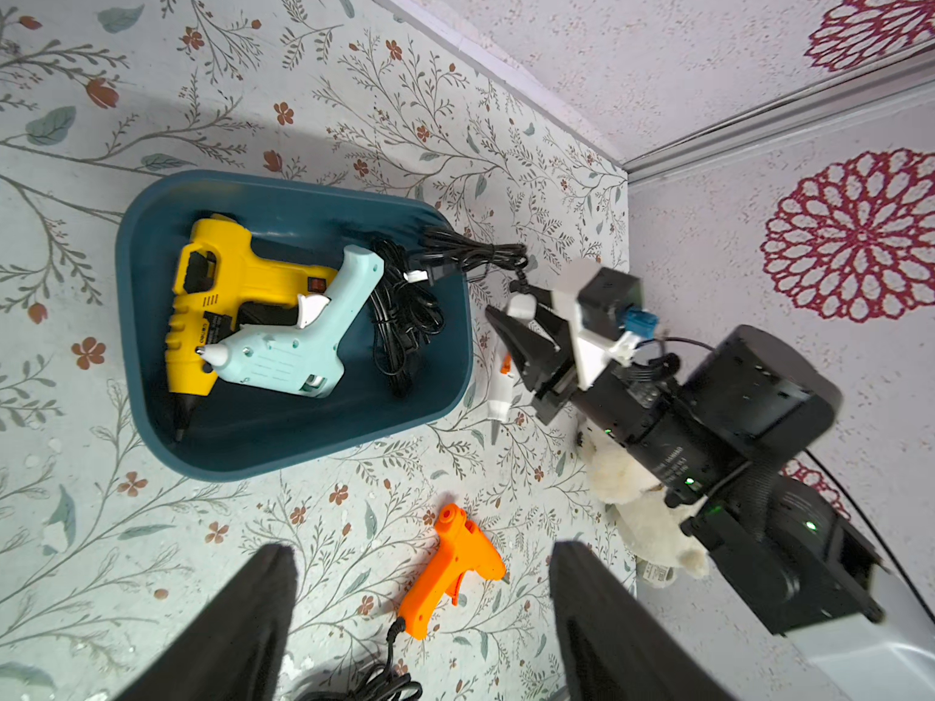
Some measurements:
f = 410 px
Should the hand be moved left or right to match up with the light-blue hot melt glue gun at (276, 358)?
left

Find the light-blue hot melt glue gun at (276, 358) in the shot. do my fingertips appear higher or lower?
lower

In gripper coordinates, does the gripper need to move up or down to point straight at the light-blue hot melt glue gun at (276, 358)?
down

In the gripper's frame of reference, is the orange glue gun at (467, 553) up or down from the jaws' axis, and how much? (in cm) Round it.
down: 27

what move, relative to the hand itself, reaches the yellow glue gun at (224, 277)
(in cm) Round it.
left: 13, up: 0 and forward: 18

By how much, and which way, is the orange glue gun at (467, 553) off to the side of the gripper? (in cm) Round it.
right: 3

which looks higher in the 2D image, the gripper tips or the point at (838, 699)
the gripper tips

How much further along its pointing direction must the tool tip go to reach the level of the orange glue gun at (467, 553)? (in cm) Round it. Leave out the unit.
20

